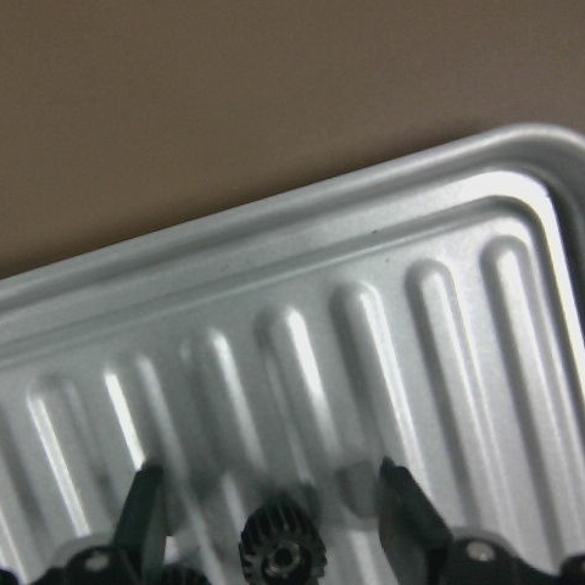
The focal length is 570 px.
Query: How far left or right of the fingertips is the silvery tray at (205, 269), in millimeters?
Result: 18 millimeters left, more or less.
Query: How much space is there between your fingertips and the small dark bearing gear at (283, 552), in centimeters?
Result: About 1.7 centimeters.
